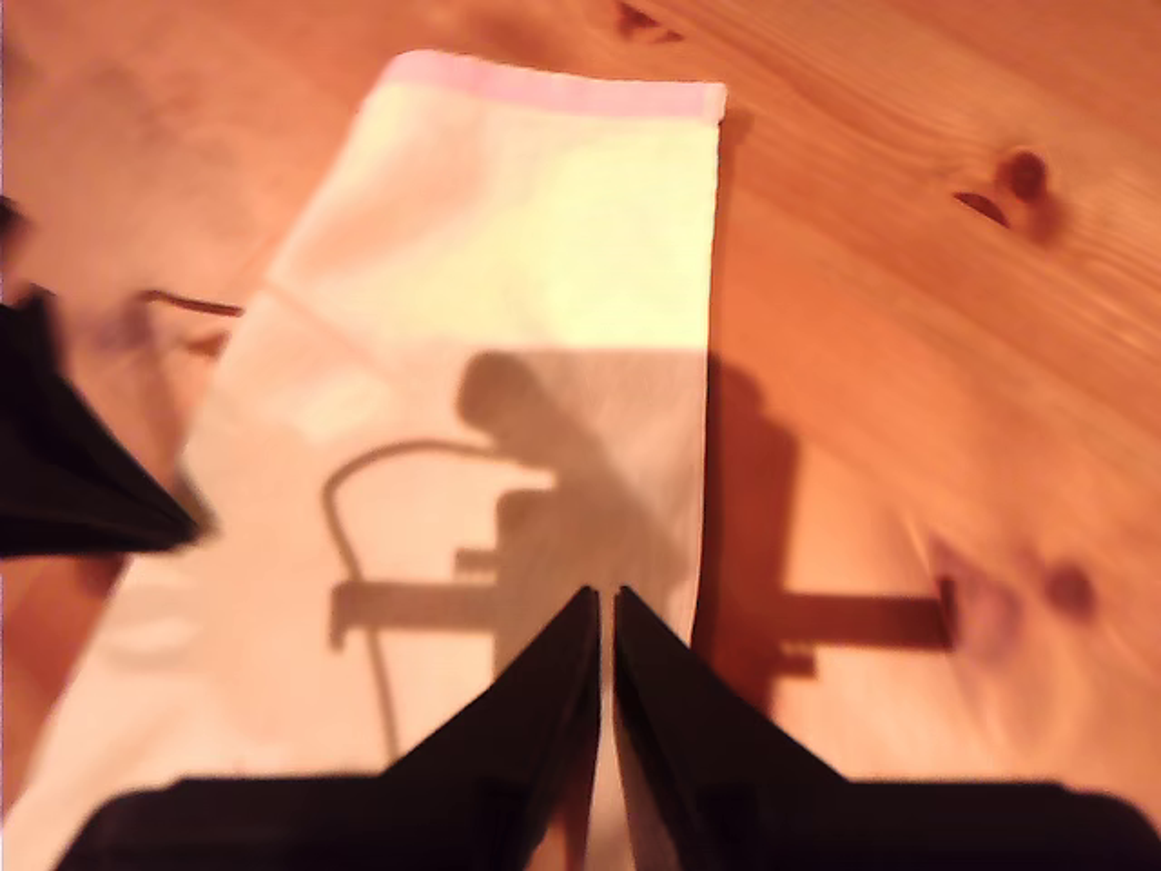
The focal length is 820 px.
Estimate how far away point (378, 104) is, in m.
0.32
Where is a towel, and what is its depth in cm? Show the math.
Pixel: (448, 434)
Opposite edges: (206, 400), (688, 629)
Span in the image = sqrt((688 - 206)^2 + (629 - 400)^2) = 534 px
Actual span ≈ 19.2 cm
Distance = focal length * actual span / span in the image = 820 * 19.2 / 534 = 29.5 cm
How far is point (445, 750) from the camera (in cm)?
8.3
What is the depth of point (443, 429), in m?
0.29
